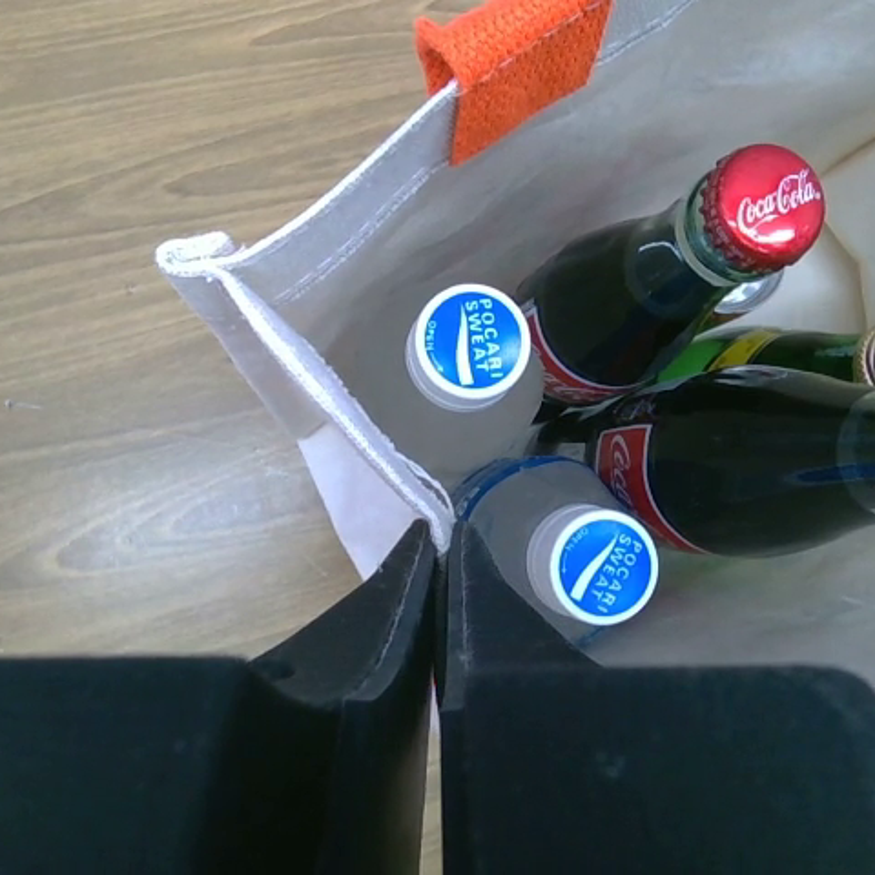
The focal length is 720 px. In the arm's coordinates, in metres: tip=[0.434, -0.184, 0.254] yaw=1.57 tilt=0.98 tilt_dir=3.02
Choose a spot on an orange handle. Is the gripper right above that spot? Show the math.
Orange handle: at (516, 55)
Going straight down, the gripper lands at: (385, 524)
Error right in the picture ≈ 0.010 m
Error up in the picture ≈ 0.090 m
Picture right, in the arm's axes = (cos(yaw), sin(yaw)) = (cos(1.57), sin(1.57)) = (0.001, 1.000)
Picture up, in the arm's axes = (-sin(yaw), cos(yaw)) = (-1.000, 0.001)
Move = error right × picture right + error up × picture up = 0.010 × (0.001, 1.000) + 0.090 × (-1.000, 0.001) = (-0.090, 0.010) m
Target = tip + move = (0.434, -0.184) + (-0.090, 0.010) = (0.344, -0.174) m
Length of the move = √((-0.090)² + 0.010²) = 0.091 m
Lined up (within 0.02 m)? 0.091 ≥ 0.02, so no
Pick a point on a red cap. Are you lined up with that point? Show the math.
Red cap: at (764, 208)
Going straight down, the gripper lands at: (385, 524)
Error right in the picture ≈ 0.067 m
Error up in the picture ≈ 0.069 m
Picture right, in the arm's axes = (cos(yaw), sin(yaw)) = (cos(1.57), sin(1.57)) = (0.001, 1.000)
Picture up, in the arm's axes = (-sin(yaw), cos(yaw)) = (-1.000, 0.001)
Move = error right × picture right + error up × picture up = 0.067 × (0.001, 1.000) + 0.069 × (-1.000, 0.001) = (-0.069, 0.067) m
Target = tip + move = (0.434, -0.184) + (-0.069, 0.067) = (0.365, -0.117) m
Length of the move = √((-0.069)² + 0.067²) = 0.096 m
Lined up (within 0.02 m)? 0.096 ≥ 0.02, so no
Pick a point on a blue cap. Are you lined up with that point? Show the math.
Blue cap: at (467, 350)
Going straight down, the gripper lands at: (385, 524)
Error right in the picture ≈ 0.009 m
Error up in the picture ≈ 0.044 m
Picture right, in the arm's axes = (cos(yaw), sin(yaw)) = (cos(1.57), sin(1.57)) = (0.001, 1.000)
Picture up, in the arm's axes = (-sin(yaw), cos(yaw)) = (-1.000, 0.001)
Move = error right × picture right + error up × picture up = 0.009 × (0.001, 1.000) + 0.044 × (-1.000, 0.001) = (-0.044, 0.009) m
Target = tip + move = (0.434, -0.184) + (-0.044, 0.009) = (0.390, -0.175) m
Length of the move = √((-0.044)² + 0.009²) = 0.045 m
Lined up (within 0.02 m)? 0.045 ≥ 0.02, so no
